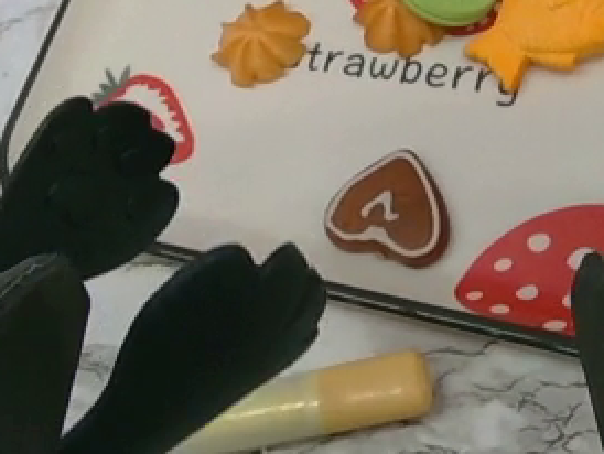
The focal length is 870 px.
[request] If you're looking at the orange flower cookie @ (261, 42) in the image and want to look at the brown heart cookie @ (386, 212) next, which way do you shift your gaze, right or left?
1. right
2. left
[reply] 1
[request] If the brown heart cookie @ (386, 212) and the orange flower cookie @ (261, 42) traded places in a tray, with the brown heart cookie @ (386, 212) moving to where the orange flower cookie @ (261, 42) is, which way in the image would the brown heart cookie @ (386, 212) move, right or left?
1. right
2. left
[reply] 2
